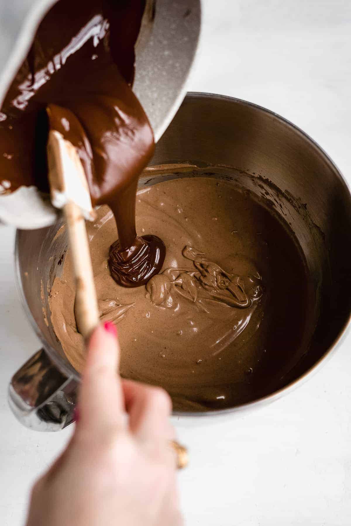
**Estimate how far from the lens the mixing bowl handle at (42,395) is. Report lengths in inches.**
Approximately 15.9 in

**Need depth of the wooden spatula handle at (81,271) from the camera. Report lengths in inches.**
Approximately 15.2 in

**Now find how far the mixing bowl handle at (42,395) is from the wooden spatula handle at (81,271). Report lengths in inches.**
Approximately 3.3 in

